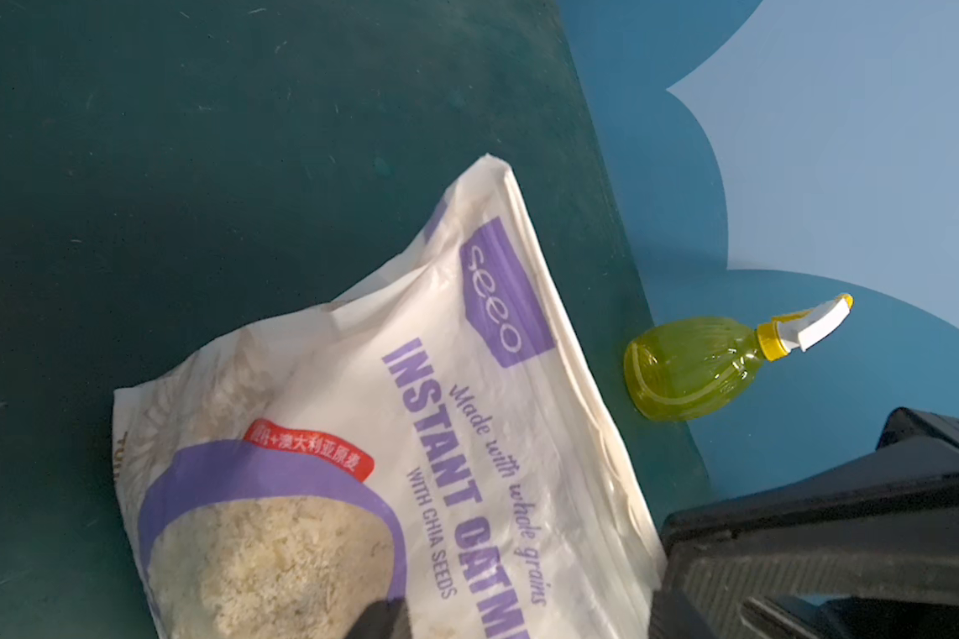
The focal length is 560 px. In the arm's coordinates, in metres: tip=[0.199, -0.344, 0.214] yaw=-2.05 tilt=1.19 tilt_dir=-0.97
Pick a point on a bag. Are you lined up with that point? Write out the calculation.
Bag: at (377, 447)
Where the gripper would land if lowered vertically: (225, 601)
Offset right in the picture ≈ 0.003 m
Offset up in the picture ≈ 0.031 m
Picture right, in the arm's axes = (cos(yaw), sin(yaw)) = (cos(-2.05), sin(-2.05)) = (-0.461, -0.887)
Picture up, in the arm's axes = (-sin(yaw), cos(yaw)) = (0.887, -0.461)
Move = offset right · picture right + offset up · picture up = 0.003 · (-0.461, -0.887) + 0.031 · (0.887, -0.461) = (0.026, -0.017) m
Goal = tip + move = (0.199, -0.344) + (0.026, -0.017) = (0.225, -0.361) m
Distance to move = √(0.026² + (-0.017)²) = 0.031 m
Lined up (within 0.02 m)? 0.031 ≥ 0.02, so no
